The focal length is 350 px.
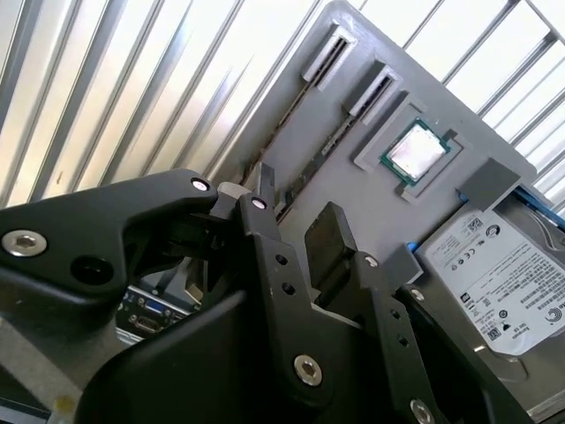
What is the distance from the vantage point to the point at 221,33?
0.719 feet

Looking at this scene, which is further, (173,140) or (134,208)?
(173,140)

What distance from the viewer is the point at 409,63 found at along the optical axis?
22.4cm

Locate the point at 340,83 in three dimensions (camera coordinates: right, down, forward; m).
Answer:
(0.039, -0.084, 0.229)

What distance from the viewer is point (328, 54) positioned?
0.201 metres

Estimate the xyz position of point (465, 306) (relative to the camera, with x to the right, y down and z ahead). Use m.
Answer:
(0.121, 0.063, 0.227)

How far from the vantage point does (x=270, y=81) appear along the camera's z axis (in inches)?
9.21

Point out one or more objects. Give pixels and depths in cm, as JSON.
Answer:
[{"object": "square silver processor chip", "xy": [418, 152], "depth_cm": 24.3}, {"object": "hard drive", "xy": [498, 275], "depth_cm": 21.9}, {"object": "ram", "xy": [332, 150], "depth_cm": 23.2}, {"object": "gray holder plate", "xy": [388, 212], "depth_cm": 27.8}]

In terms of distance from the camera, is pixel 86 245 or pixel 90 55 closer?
pixel 86 245

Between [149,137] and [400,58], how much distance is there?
17.9 cm

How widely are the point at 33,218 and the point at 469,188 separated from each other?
0.887ft

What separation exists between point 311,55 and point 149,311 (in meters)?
0.235

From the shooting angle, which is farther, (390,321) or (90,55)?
(90,55)

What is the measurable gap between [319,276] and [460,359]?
2.31 inches

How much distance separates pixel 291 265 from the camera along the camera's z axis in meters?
0.089

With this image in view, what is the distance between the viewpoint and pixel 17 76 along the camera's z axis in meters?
0.229

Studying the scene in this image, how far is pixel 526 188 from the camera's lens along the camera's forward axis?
0.229 meters

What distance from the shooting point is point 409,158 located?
24.5cm
